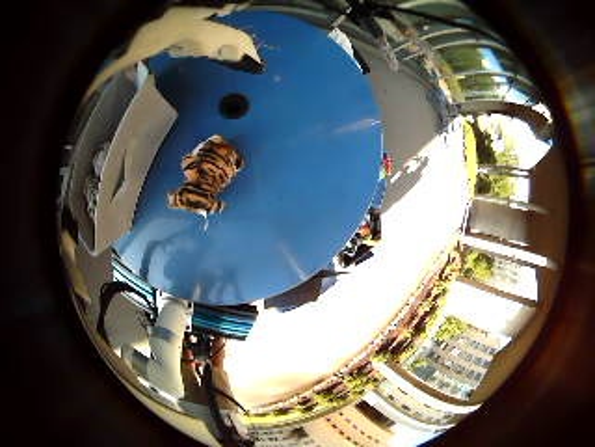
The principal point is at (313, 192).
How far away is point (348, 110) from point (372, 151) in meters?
0.176

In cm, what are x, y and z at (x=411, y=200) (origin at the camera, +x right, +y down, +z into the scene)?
(184.3, -10.5, 223.7)

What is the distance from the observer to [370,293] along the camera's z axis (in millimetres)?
2089

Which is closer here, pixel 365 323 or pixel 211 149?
pixel 211 149

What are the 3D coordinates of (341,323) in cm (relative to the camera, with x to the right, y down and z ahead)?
(49.8, 193.8, 187.9)

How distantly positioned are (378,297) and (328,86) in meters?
3.102

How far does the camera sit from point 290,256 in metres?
0.396

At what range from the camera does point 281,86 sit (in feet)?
1.013

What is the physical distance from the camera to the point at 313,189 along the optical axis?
1.305 feet

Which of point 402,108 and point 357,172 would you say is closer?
point 357,172

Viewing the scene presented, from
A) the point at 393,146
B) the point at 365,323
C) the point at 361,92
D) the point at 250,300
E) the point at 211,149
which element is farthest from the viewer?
the point at 365,323

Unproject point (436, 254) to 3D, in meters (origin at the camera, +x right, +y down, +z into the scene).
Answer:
(4.367, 1.683, 3.710)

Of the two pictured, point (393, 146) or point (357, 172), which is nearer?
point (357, 172)

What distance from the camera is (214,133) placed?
0.261 metres

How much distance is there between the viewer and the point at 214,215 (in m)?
0.289

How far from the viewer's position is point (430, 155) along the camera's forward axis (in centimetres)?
252.8

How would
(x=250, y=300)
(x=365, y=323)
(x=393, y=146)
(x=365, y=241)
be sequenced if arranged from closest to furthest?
(x=250, y=300)
(x=365, y=241)
(x=393, y=146)
(x=365, y=323)

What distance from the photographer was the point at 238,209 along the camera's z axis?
0.315 meters

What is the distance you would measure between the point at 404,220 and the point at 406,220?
0.084m

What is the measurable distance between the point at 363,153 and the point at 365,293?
2.345 m

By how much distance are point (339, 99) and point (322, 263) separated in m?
0.549

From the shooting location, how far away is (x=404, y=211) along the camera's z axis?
2150 mm

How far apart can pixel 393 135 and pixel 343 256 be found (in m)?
1.851
